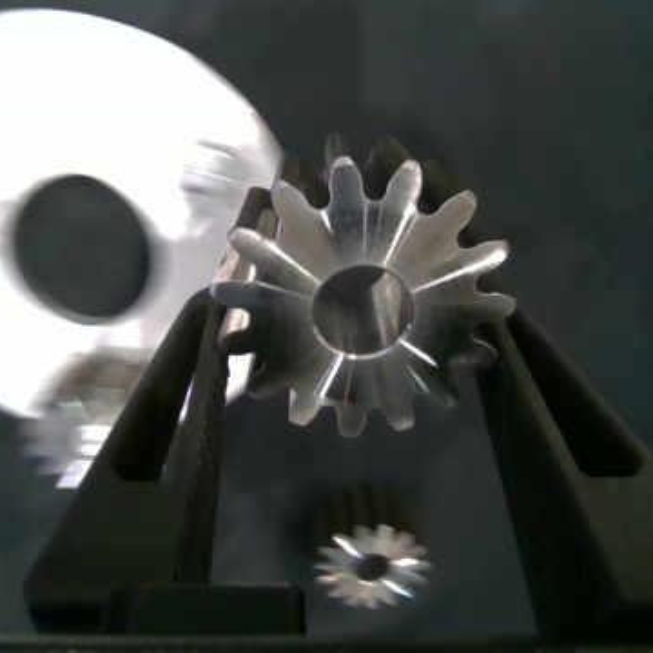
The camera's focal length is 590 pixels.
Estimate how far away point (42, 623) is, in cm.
6.5
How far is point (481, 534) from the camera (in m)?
0.25
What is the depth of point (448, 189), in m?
0.10
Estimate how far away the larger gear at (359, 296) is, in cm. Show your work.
Actual span ≈ 4.4 cm
Edge pixels: (247, 339), (503, 242)
Apparent span = √((503 - 247)² + (339 - 242)²) = 274 px
Depth = focal length · actual span / apparent span = 590 · 4.4 / 274 = 9.5 cm
